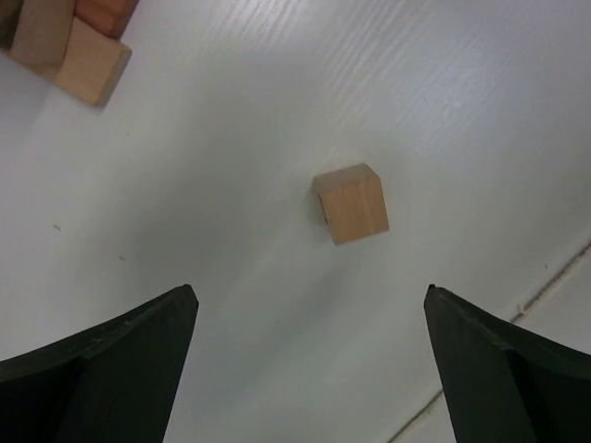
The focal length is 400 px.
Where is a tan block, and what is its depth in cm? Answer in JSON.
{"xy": [92, 62], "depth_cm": 16.8}
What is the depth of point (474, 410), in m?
0.100
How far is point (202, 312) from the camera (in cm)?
24.2
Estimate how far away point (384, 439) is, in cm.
31.5
